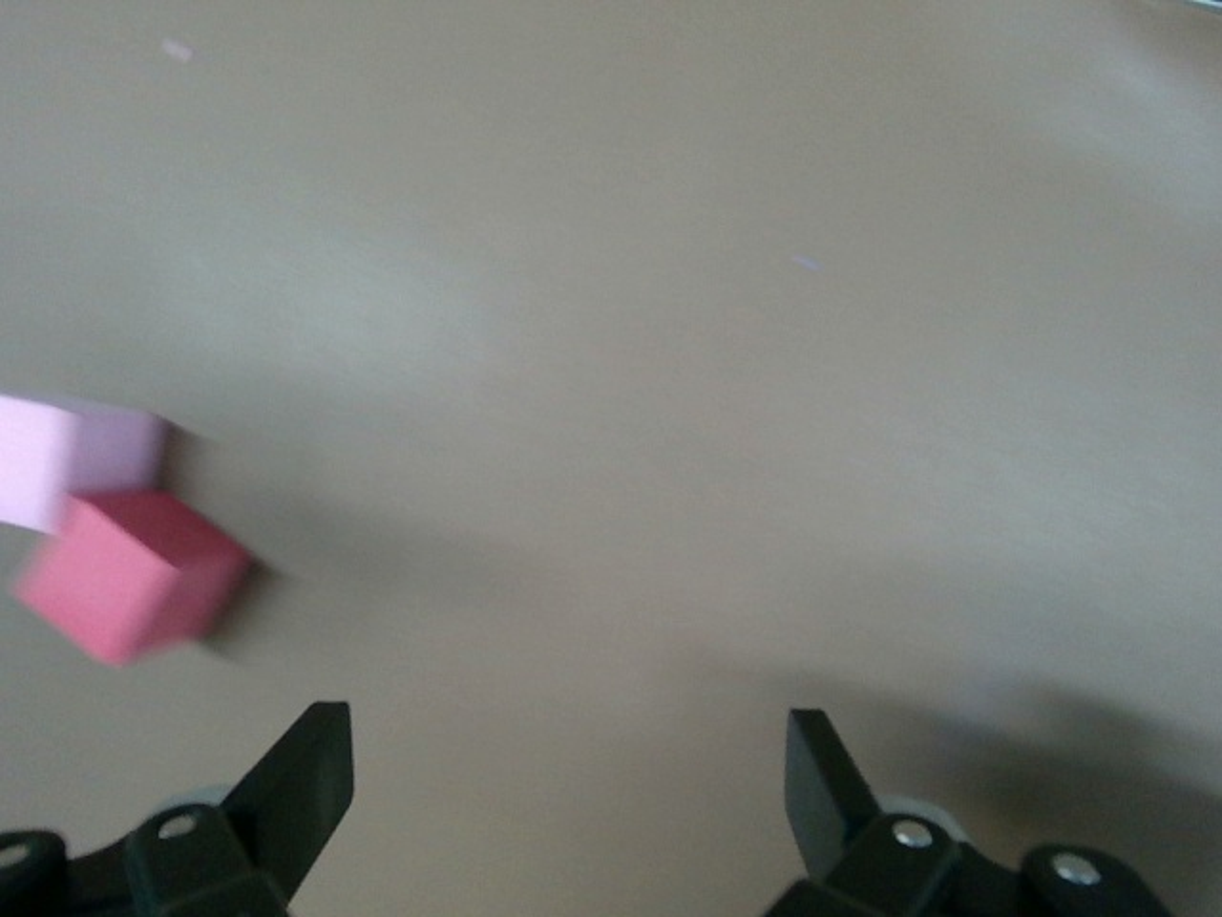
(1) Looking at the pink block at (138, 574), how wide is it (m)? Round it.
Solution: 0.09 m
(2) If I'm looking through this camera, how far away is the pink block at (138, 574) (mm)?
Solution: 348 mm
